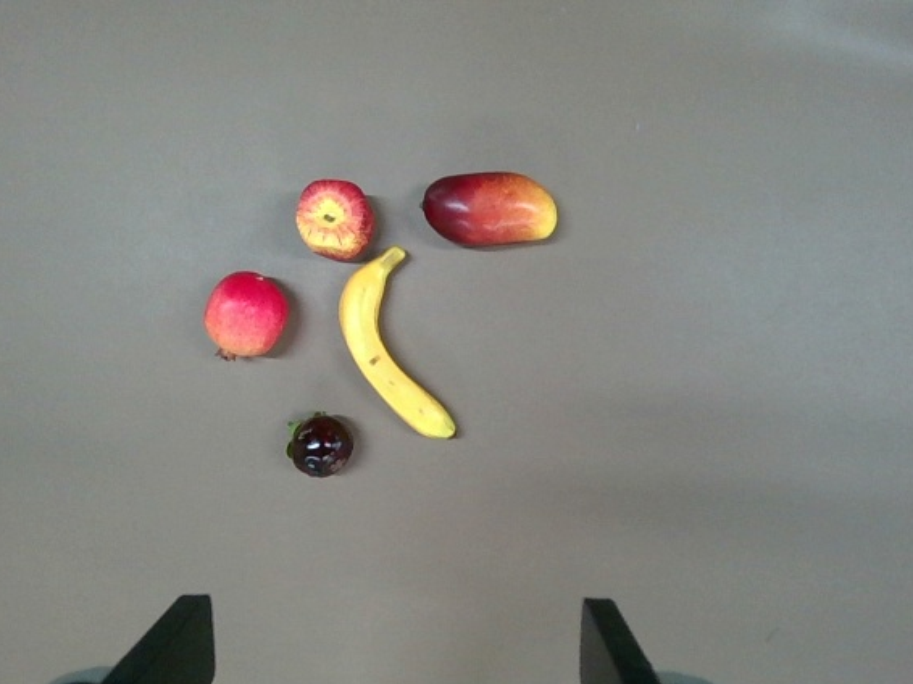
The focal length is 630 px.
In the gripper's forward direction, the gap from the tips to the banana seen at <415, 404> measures 0.44 metres.
